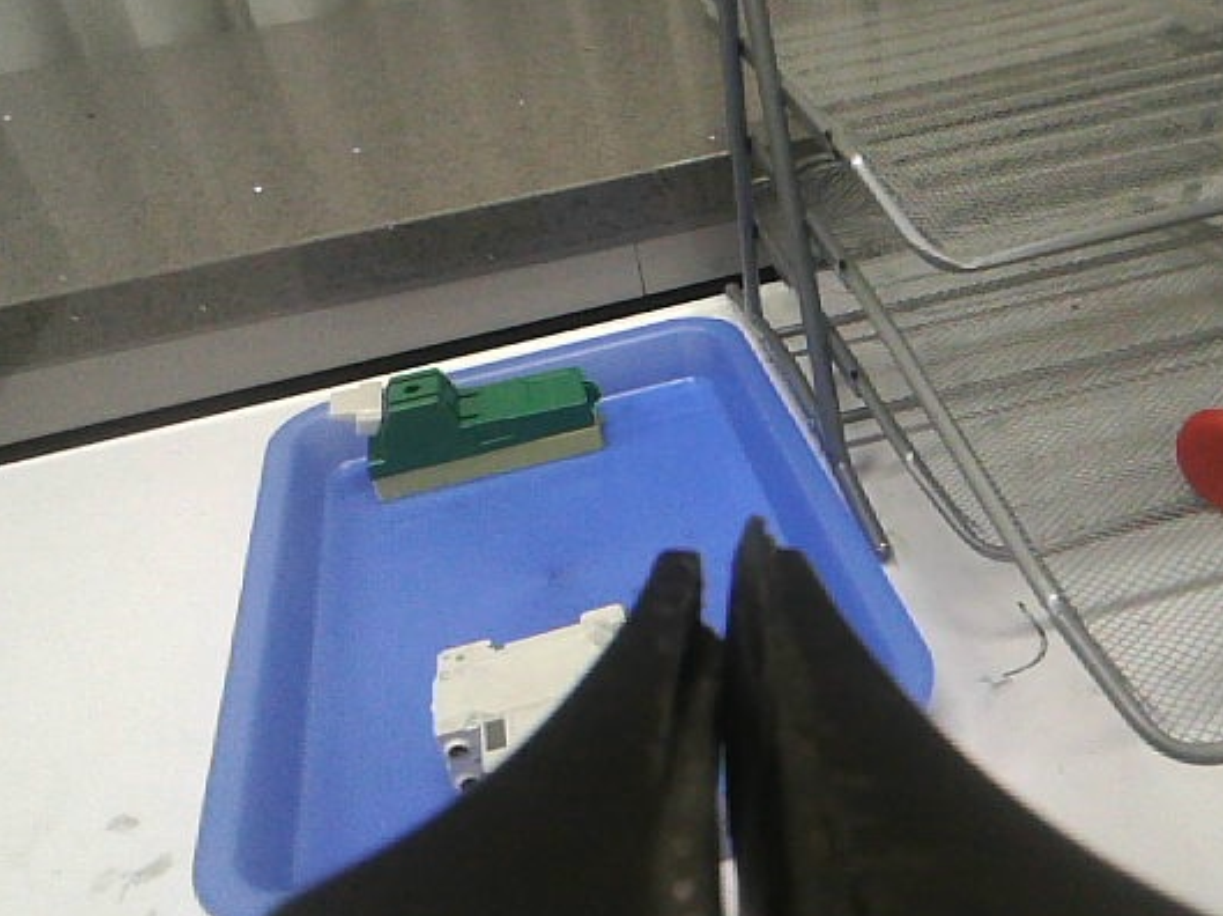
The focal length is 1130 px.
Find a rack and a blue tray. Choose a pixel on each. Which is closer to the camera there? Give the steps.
Rack: at (1085, 158), depth ≈ 46.3 cm
Blue tray: at (359, 586), depth ≈ 52.7 cm
Depths: 46.3 < 52.7
Closer: rack
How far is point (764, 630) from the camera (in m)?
0.097
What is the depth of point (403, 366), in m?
0.712
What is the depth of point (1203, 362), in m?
0.585
